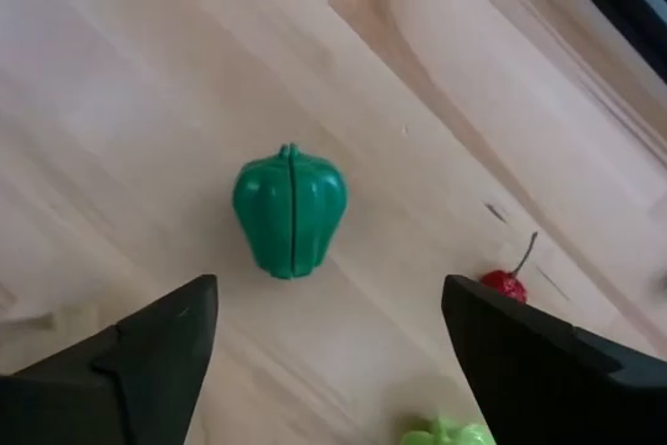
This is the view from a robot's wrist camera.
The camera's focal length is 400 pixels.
* **gripper opening for the green pepper:** 4.7 cm
